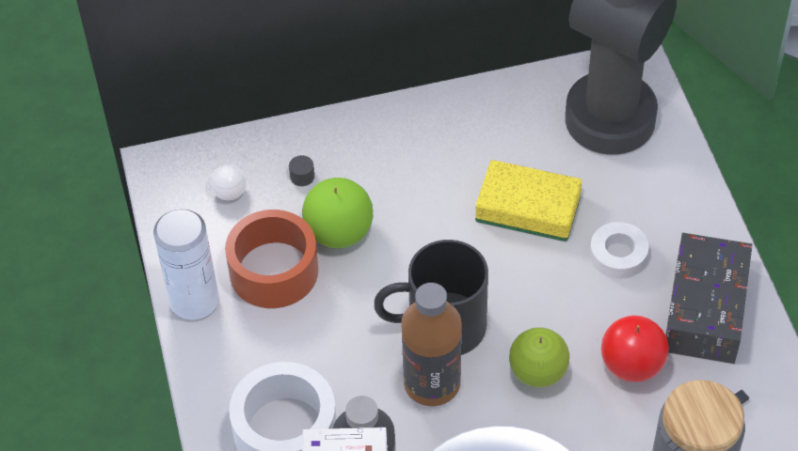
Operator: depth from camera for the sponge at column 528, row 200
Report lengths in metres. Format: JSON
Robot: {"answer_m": 1.89}
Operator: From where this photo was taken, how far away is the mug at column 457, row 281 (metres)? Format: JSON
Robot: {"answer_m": 1.84}
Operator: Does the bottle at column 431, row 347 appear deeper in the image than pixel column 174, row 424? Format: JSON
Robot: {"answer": false}
